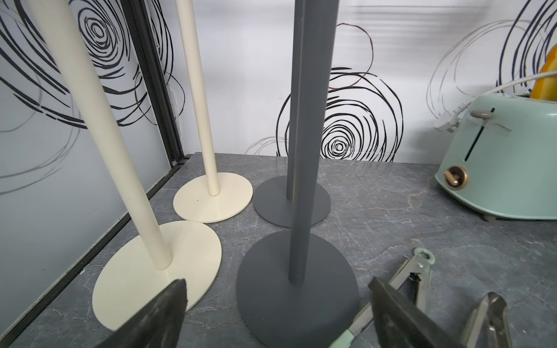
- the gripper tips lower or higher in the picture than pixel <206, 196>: lower
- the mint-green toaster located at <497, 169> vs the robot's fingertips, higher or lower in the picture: higher
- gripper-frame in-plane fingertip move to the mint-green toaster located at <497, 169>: right: 0.318m, then down: 0.030m
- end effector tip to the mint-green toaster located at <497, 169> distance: 0.372m
